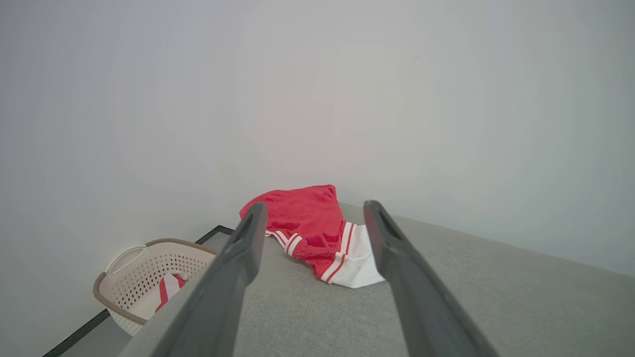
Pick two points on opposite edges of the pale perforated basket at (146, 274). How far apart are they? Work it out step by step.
True span ≈ 24.8 cm
Edge pixels: (109, 311), (182, 240)
Span in the image = √((182 - 109)² + (311 - 240)²) = 102 px
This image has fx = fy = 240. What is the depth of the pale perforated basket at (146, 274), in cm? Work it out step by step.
Depth = focal length × true span / span in the image = 240 × 24.8 / 102 = 58.4 cm
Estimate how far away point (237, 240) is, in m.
0.082
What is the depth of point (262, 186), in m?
0.810
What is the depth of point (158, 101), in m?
0.653
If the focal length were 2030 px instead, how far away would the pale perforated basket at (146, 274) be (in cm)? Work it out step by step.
Depth = focal length × true span / span in the image = 2030 × 24.8 / 102 = 493.6 cm
